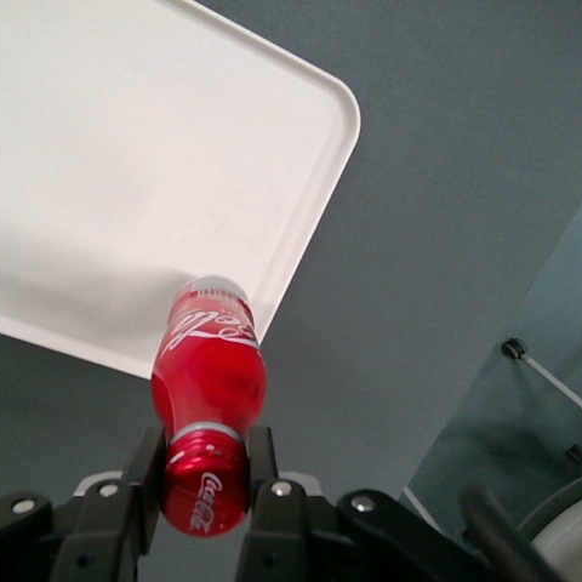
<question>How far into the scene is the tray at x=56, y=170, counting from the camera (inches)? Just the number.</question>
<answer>12.4</answer>
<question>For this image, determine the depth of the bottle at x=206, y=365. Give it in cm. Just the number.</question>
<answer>16.5</answer>
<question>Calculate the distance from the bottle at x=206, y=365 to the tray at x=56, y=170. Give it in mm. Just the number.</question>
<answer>214</answer>
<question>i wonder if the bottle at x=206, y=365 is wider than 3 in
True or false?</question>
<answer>false</answer>
